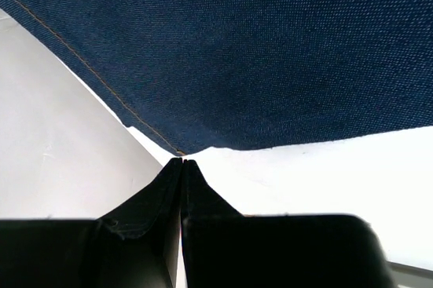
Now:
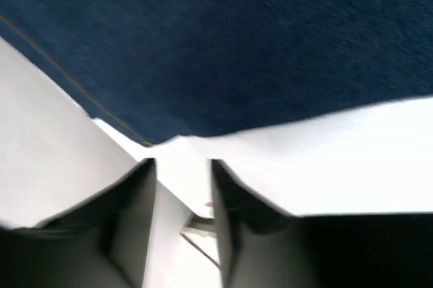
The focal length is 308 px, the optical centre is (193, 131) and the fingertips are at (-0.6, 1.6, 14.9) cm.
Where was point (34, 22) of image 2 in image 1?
[81, 35]
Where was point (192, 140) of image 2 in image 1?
[224, 152]
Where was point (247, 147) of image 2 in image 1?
[278, 160]
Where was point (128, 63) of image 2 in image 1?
[169, 77]
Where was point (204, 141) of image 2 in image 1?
[236, 153]
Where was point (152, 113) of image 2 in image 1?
[189, 124]
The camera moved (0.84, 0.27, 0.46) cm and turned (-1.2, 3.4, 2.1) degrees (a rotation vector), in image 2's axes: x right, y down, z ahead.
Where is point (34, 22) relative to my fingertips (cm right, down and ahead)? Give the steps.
Same point in image 1: (81, 35)
Lens distortion: small, but there's too little parallax to triangulate reliably
Depth ≈ 14.8 cm
Right of the camera = (x - centre x) · depth / focal length = (34 - 193) · 14.8 / 308 = -7.6 cm
Down from the camera = (y - centre y) · depth / focal length = (22 - 131) · 14.8 / 308 = -5.2 cm
Offset = (right, down, depth) - fingertips = (-7.6, -5.2, 14.8) - (-0.6, 1.6, 14.9) = (-7.0, -6.8, -0.1) cm
Between the fingers? no
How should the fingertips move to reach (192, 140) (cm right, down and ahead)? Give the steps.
Same point in image 1: (224, 152)
Lens distortion: small
Without the rotation = (224, 152) rotated by (1.2, -3.4, -2.1) degrees = (206, 145)
Disparity in x = 206 - 192 = 14 px
Pixels from centre = 206 - 193 = 13 px
Depth = (focal length · move right - pixels from centre · move ahead) / disparity = (308 · 0.84 - 13 · 0.46) / 14 = (258.72 - 5.98) / 14 = 252.74 / 14 = 18.1 cm
Right of the camera = (x - centre x) · depth / focal length = (192 - 193) · 18.1 / 308 = -0.1 cm
Down from the camera = (y - centre y) · depth / focal length = (140 - 131) · 18.1 / 308 = 0.5 cm
Offset = (right, down, depth) - fingertips = (-0.1, 0.5, 18.1) - (-0.6, 1.6, 14.9) = (0.5, -1.1, 3.2) cm
Between the fingers? no
